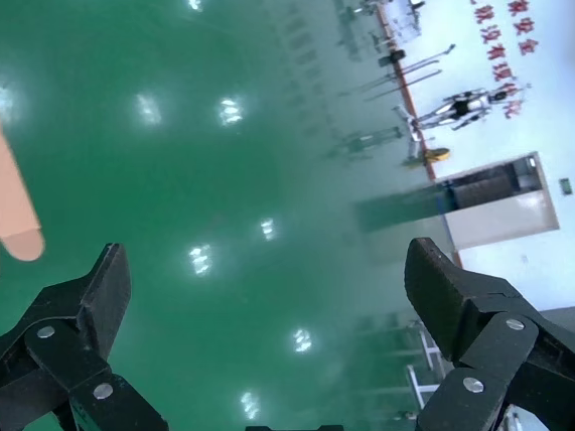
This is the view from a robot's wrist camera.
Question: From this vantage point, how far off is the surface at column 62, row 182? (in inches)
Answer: 20.2 inches

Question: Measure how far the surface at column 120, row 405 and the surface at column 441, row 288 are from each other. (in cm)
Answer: 9.2 centimeters

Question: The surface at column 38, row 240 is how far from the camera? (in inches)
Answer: 18.2 inches

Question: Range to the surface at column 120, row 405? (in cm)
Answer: 7.5 centimeters

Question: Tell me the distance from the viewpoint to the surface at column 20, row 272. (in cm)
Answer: 43.7 centimeters

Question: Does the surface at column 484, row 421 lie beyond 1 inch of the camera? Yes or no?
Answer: Yes

